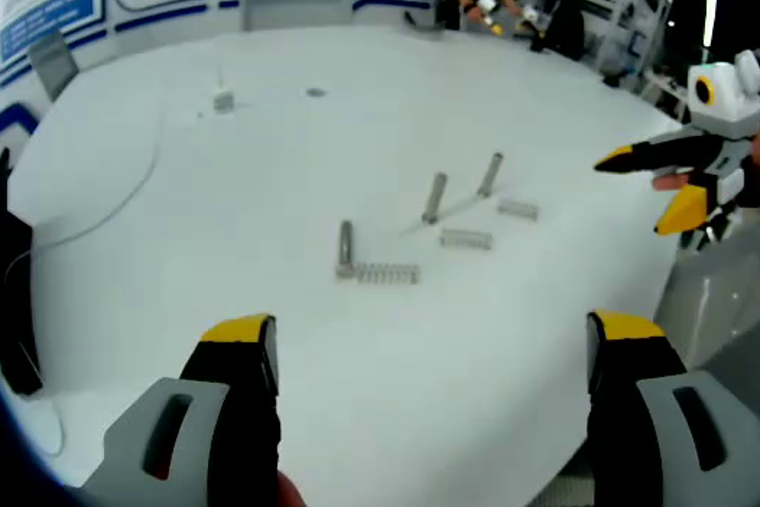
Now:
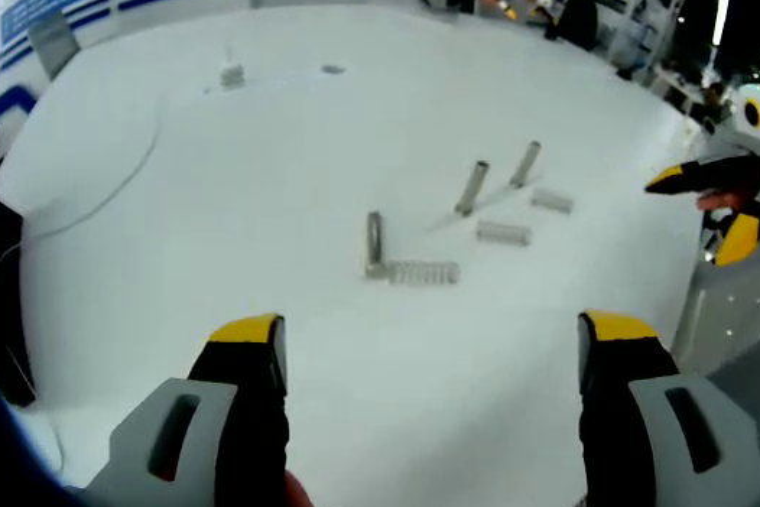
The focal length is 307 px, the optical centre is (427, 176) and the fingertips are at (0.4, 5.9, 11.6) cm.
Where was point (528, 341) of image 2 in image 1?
[487, 337]
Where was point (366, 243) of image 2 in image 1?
[338, 248]
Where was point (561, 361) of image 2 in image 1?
[519, 359]
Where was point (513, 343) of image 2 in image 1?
[472, 338]
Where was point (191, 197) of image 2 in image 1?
[187, 211]
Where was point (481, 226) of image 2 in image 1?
[444, 232]
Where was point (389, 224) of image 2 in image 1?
[360, 232]
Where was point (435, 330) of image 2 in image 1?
[397, 324]
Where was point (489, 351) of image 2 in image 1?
[447, 345]
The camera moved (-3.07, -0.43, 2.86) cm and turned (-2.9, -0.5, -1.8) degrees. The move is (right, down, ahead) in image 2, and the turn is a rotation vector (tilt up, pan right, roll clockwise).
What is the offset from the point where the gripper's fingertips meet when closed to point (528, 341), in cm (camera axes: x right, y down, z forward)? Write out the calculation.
In image 1: (487, 337)
Lens distortion: too large to triangulate
Estimated depth ≈ 19.9 cm
Right of the camera ≈ 7.6 cm
Down from the camera ≈ 12.5 cm
From the fingertips = (right, down, depth) − fingertips = (7.6, 12.5, 19.9) − (0.4, 5.9, 11.6) = (7.2, 6.6, 8.3) cm
Would the fingertips close on that exact spot? no
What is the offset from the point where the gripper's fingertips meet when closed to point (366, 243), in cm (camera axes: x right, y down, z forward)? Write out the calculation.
In image 1: (338, 248)
Lens distortion: too large to triangulate
Estimated depth ≈ 23.9 cm
Right of the camera ≈ -4.9 cm
Down from the camera ≈ 5.4 cm
From the fingertips = (right, down, depth) − fingertips = (-4.9, 5.4, 23.9) − (0.4, 5.9, 11.6) = (-5.3, -0.5, 12.3) cm
Would the fingertips close on that exact spot? no
